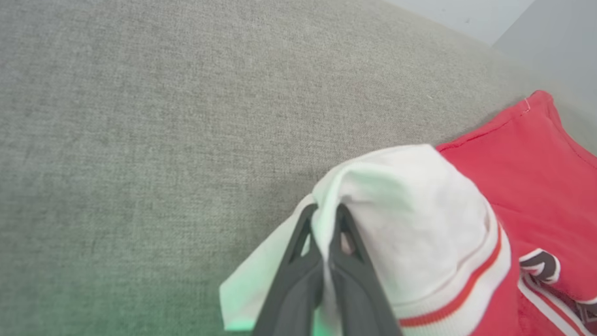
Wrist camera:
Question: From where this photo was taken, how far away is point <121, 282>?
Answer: About 112 millimeters

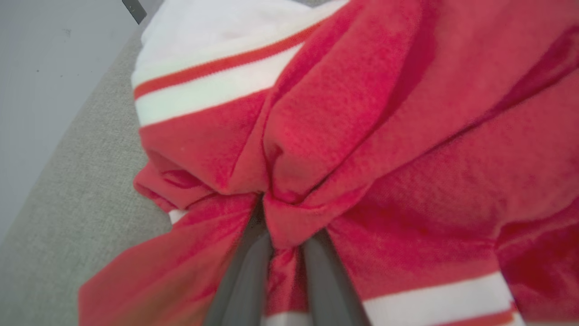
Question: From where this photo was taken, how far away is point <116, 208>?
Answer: About 117 millimeters

